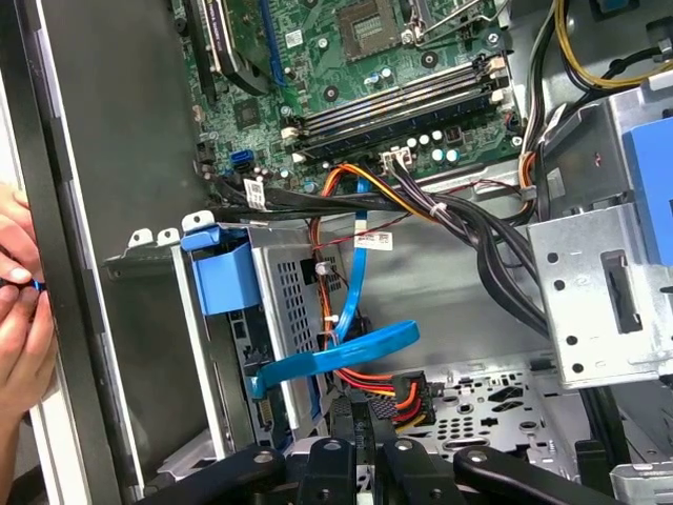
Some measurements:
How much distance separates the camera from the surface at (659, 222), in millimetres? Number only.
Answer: 131
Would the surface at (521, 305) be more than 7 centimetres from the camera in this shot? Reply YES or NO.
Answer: YES
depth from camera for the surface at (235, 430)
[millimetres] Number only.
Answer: 200
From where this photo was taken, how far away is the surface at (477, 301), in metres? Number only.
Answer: 0.311
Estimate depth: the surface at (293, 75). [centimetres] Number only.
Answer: 32.2
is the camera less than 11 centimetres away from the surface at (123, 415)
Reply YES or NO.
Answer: NO
